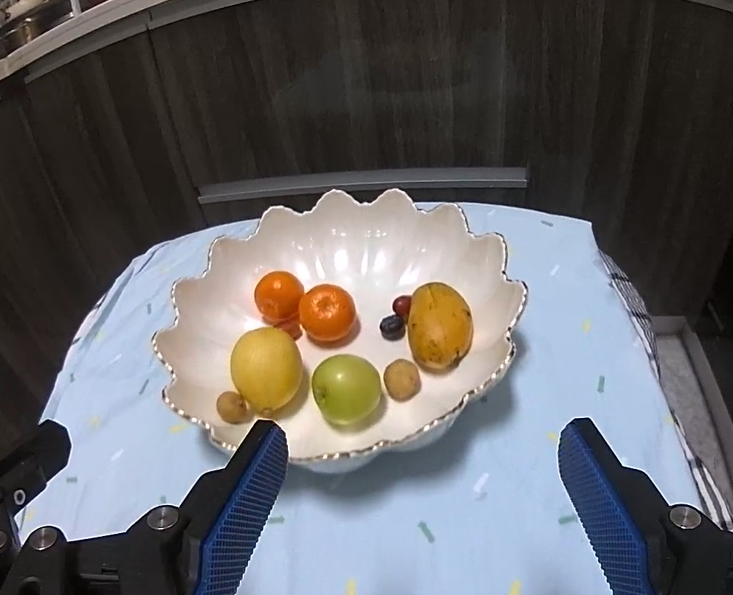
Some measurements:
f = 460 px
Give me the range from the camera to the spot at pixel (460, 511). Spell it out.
Twenty-six centimetres.

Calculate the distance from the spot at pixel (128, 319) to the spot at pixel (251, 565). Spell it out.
Thirty centimetres.

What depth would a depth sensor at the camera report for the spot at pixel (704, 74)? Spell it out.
Forty-eight centimetres.

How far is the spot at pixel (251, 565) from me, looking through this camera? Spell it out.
Twenty-five centimetres.

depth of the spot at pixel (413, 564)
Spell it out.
Twenty-four centimetres.

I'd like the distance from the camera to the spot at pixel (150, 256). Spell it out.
Fifty-two centimetres.

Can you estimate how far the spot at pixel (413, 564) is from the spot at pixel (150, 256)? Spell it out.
Forty-six centimetres.

